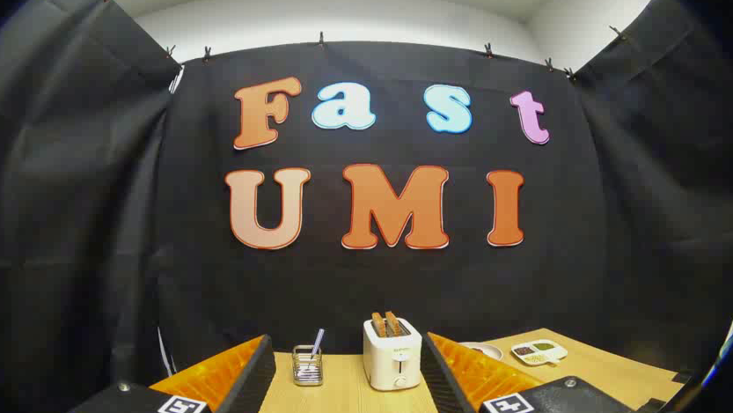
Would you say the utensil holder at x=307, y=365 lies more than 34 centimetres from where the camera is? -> Yes.
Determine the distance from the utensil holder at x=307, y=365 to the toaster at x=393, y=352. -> Estimated: 22.3 centimetres.
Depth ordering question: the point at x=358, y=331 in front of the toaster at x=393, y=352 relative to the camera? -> No.
